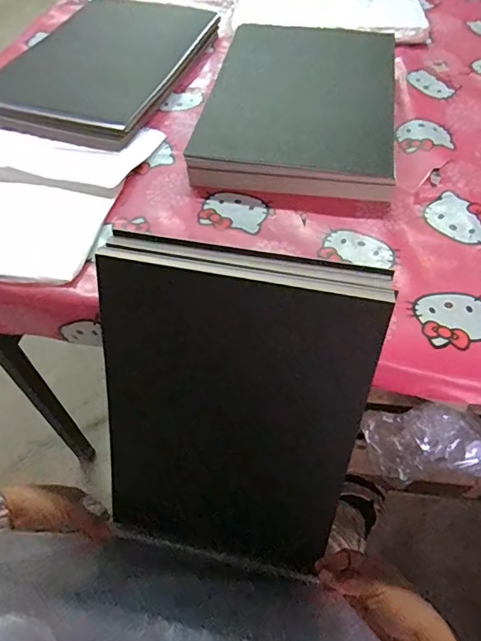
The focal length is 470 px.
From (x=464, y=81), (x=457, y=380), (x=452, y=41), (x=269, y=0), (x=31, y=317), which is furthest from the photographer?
(x=269, y=0)

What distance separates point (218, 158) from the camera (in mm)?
585

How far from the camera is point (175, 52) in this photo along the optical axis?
0.75 m

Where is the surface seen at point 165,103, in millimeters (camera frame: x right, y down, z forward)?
(-113, -329, 713)

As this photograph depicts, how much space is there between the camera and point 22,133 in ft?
2.17

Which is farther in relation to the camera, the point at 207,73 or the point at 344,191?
the point at 207,73

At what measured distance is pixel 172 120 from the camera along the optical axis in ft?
2.32

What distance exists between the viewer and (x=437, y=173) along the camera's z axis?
1.947ft

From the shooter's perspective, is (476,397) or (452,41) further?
(452,41)

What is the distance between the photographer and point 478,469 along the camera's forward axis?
925mm

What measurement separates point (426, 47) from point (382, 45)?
120 millimetres

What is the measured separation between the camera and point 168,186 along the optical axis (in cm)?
59.7

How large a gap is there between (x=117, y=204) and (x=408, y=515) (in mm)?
903

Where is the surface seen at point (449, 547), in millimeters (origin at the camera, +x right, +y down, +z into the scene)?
(443, 482, 1001)

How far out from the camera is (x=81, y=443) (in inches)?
42.88

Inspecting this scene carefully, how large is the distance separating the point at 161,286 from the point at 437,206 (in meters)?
0.35

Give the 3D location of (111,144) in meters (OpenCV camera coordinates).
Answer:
(-0.177, -0.242, 0.648)

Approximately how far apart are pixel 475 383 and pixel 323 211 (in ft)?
0.85

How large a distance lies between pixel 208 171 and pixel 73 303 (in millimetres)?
236

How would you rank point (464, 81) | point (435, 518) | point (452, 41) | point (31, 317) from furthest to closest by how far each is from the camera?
point (435, 518)
point (452, 41)
point (464, 81)
point (31, 317)

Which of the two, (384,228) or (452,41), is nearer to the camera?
(384,228)

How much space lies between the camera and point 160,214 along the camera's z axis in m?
0.57

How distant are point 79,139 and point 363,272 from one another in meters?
0.46
